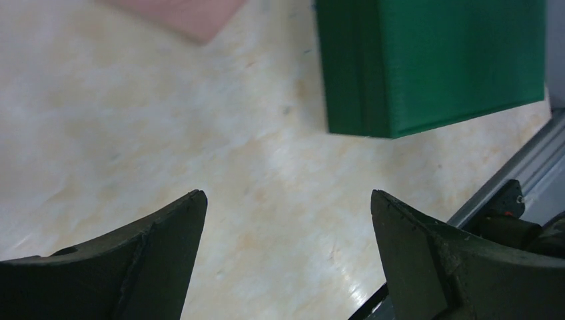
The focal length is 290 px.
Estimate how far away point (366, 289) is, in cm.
36.7
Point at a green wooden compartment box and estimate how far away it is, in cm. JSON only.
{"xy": [432, 63], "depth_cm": 23.6}
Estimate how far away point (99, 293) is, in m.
0.066
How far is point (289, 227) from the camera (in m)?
0.304
